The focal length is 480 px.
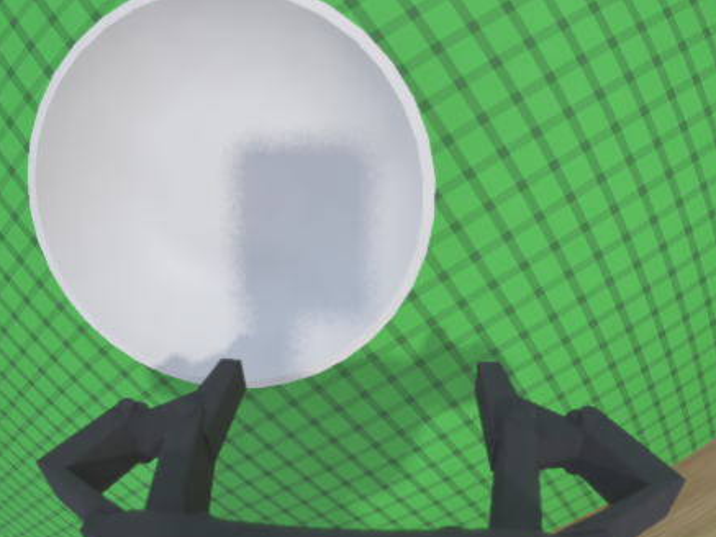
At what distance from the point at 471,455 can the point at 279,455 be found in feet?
0.285

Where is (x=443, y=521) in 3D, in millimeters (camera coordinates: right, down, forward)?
(43, 131, 222)

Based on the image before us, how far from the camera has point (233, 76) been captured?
0.436 ft

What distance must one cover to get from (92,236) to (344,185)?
8.4 centimetres

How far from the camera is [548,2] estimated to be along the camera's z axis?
0.412 ft

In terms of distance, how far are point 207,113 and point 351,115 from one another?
4.5 centimetres

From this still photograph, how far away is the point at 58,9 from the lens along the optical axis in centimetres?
12.5

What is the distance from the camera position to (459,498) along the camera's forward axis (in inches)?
8.42

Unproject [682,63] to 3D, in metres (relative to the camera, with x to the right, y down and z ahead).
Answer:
(0.111, -0.074, 0.129)

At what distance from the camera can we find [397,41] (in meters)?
0.133

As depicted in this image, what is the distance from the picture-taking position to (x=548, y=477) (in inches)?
8.21

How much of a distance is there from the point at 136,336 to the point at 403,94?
0.110 meters

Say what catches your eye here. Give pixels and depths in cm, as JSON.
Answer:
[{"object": "bowl", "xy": [231, 180], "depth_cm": 14.7}]

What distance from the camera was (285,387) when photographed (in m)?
0.185

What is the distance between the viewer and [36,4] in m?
0.124
